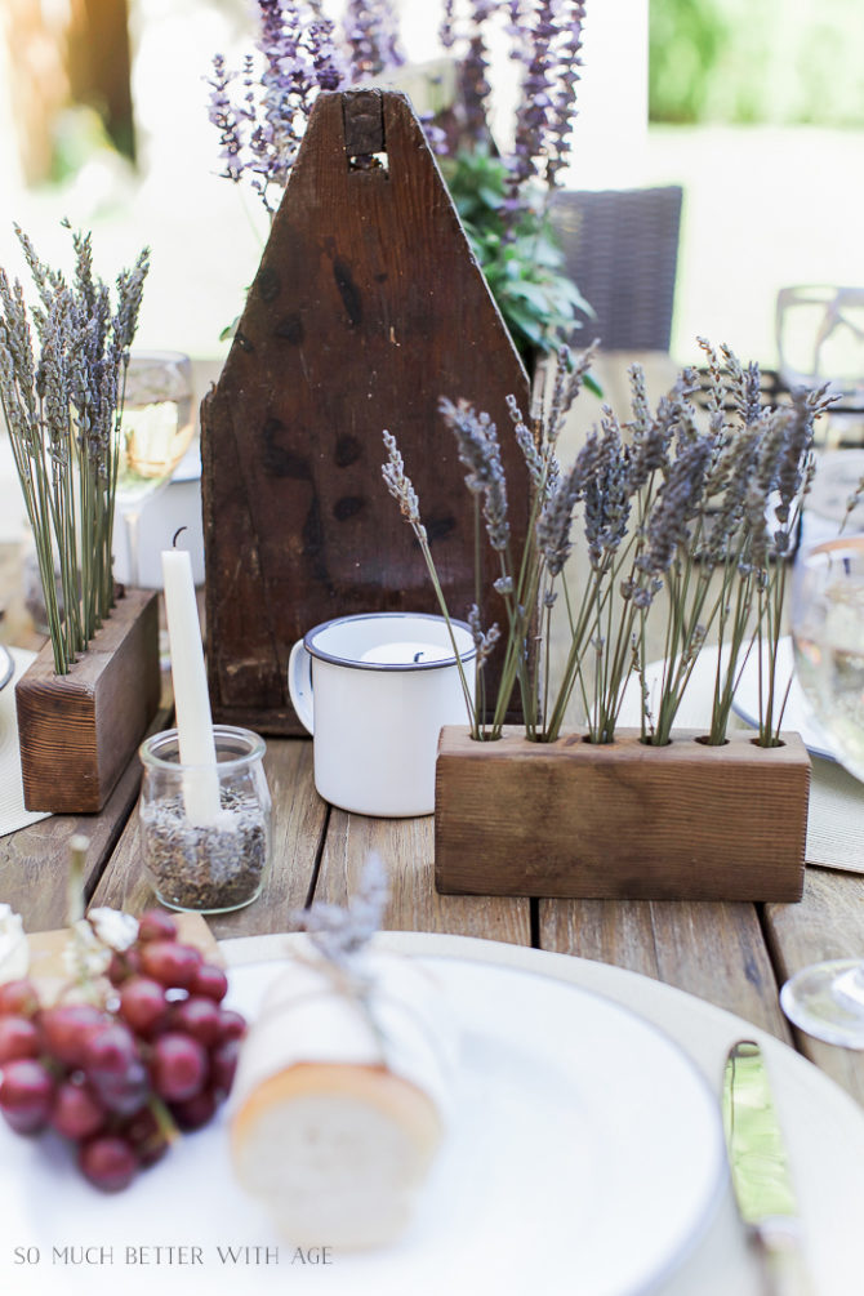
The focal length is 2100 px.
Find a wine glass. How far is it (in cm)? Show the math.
Location: (151, 435)
Edge pixels: (129, 582), (166, 351)
Size in pixels = √((166 − 129)² + (582 − 351)²) = 234 px
Actual size ≈ 14.8 cm
Depth = focal length × actual size ÷ size in pixels = 2100 × 14.8 ÷ 234 = 132.8 cm
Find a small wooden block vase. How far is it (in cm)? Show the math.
Location: (622, 818)
Edge pixels: (436, 815), (806, 820)
Size in pixels = √((806 − 436)² + (820 − 815)²) = 370 px
Actual size ≈ 18.0 cm
Depth = focal length × actual size ÷ size in pixels = 2100 × 18.0 ÷ 370 = 102.2 cm
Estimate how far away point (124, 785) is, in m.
1.15
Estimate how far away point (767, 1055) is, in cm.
86.3
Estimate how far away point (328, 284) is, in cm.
118.7
